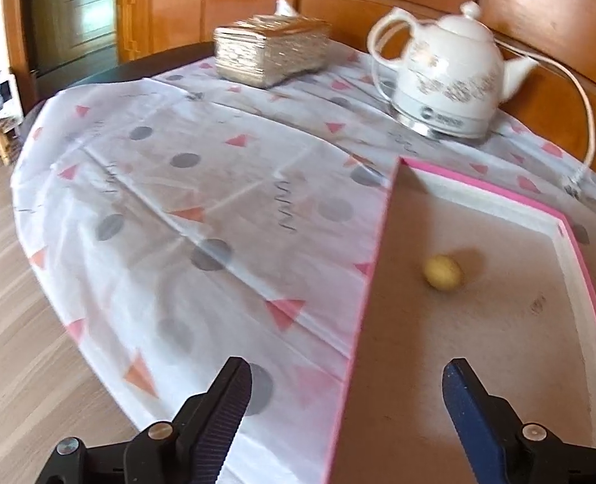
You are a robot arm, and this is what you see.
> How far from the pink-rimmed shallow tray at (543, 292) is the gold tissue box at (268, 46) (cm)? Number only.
46.7
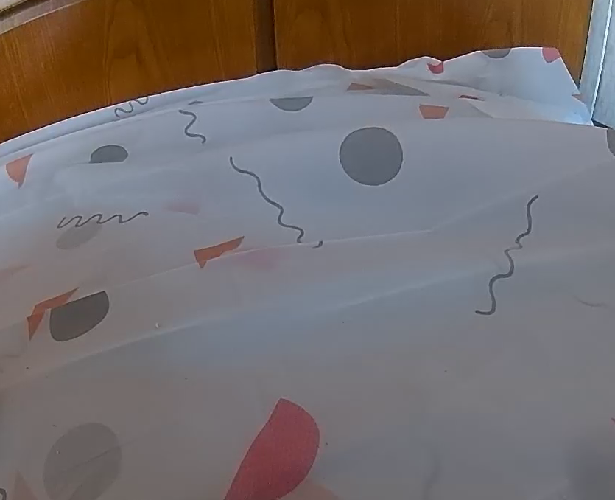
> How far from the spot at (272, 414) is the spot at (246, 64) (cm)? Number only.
37.9
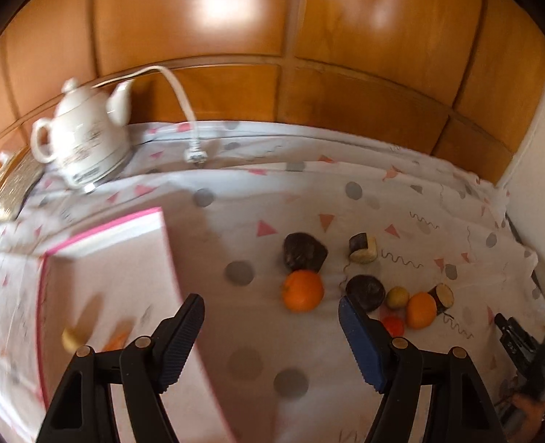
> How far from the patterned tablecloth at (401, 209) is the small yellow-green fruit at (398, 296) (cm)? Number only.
17.7
